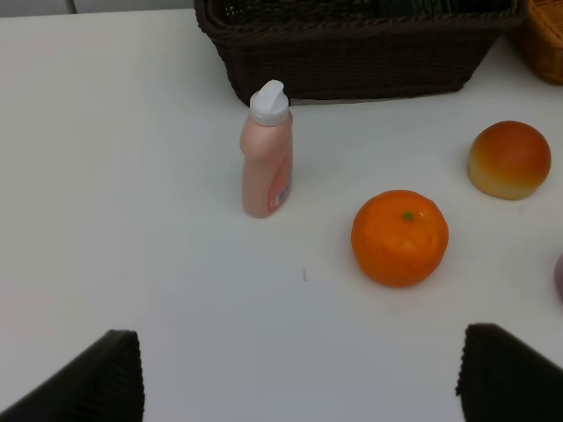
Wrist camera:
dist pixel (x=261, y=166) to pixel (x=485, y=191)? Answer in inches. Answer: That's roughly 8.0 in.
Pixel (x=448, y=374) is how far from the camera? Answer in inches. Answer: Looks like 14.7 in.
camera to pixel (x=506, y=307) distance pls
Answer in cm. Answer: Close to 40.7 cm.
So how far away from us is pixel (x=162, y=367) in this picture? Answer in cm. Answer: About 37.2 cm.
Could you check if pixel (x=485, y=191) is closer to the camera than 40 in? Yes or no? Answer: Yes.
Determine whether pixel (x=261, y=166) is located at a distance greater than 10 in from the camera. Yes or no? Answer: Yes.
